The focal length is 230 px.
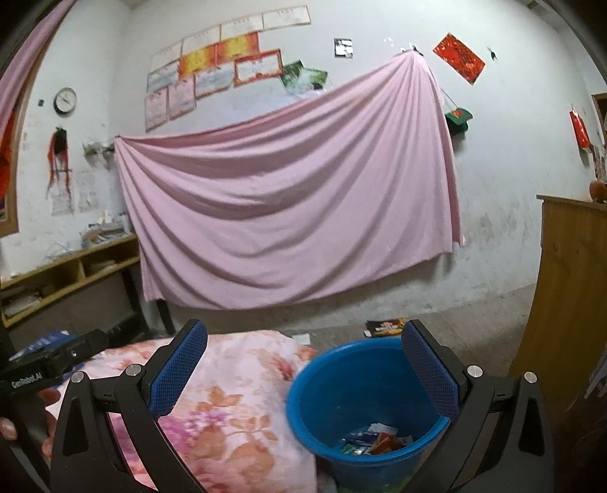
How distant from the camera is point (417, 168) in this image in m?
0.977

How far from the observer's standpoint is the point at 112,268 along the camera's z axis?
0.942 meters

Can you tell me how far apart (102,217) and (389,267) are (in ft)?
5.549

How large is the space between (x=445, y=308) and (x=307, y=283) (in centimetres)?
87.5

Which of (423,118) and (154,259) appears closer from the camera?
(423,118)

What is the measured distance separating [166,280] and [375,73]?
1.616 meters

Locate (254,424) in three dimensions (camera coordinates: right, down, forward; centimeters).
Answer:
(-5.8, 21.2, 22.7)

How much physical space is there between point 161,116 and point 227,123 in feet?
1.630

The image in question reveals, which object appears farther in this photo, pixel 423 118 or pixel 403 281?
pixel 403 281

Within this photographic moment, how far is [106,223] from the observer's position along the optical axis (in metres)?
1.038

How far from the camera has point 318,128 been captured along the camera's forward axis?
1001 mm

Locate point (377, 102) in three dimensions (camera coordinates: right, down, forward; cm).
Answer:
(38.2, -75.1, 94.3)

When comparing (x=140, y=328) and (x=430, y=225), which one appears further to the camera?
(x=140, y=328)

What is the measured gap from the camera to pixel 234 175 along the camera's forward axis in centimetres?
109.7

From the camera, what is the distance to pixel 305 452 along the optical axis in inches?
8.74

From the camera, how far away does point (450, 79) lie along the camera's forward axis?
2.848ft

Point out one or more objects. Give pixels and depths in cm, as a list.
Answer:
- blue bucket [352,383]: 42.7 cm

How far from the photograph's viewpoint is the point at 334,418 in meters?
0.417
